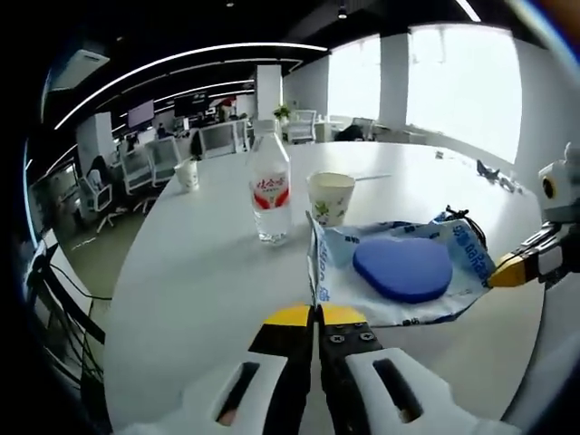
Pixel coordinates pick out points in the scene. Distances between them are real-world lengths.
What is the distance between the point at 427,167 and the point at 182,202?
3.062ft

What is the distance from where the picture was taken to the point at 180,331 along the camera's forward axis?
6.00 inches

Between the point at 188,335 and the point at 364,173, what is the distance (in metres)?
0.586

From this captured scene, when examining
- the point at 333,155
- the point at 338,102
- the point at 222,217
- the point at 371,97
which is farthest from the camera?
the point at 338,102

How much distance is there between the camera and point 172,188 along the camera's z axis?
518mm

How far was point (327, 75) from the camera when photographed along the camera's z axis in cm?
344.8

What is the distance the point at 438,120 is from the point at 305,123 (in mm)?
2107

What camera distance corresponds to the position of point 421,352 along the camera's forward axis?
132 mm

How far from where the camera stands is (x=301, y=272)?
23.9 cm

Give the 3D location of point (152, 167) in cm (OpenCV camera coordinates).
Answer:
(-183.9, -66.8, 163.8)

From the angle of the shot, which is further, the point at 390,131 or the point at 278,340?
the point at 390,131

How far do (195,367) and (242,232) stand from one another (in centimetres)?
22.7

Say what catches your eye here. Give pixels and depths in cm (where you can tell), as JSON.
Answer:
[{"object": "white tabletop", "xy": [199, 281], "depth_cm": 21.7}, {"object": "paper cup", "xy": [330, 198], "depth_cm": 27.2}, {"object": "clear water bottle", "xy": [271, 189]}]

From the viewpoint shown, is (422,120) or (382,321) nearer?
(382,321)

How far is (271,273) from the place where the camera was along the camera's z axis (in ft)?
0.776

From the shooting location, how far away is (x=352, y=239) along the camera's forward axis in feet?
0.613

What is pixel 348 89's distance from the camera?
10.354 feet

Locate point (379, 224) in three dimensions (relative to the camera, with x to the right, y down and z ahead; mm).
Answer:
(79, 0, 207)
